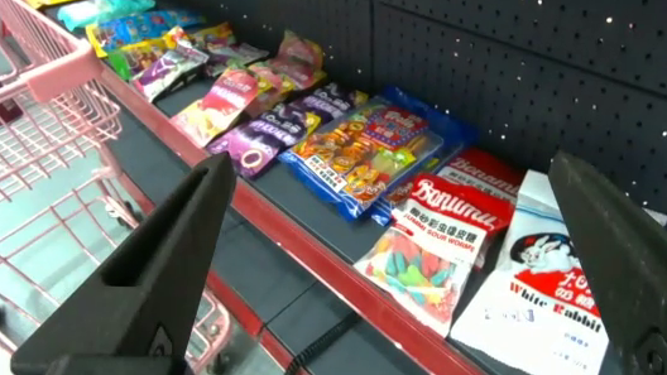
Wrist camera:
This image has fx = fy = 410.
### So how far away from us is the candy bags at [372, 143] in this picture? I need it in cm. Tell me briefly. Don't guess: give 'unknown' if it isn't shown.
Estimated at 57.7 cm.

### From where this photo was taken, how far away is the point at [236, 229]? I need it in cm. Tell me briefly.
Around 104.3 cm.

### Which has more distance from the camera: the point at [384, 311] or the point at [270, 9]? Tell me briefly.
Farther: the point at [270, 9]

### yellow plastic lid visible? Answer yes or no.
no

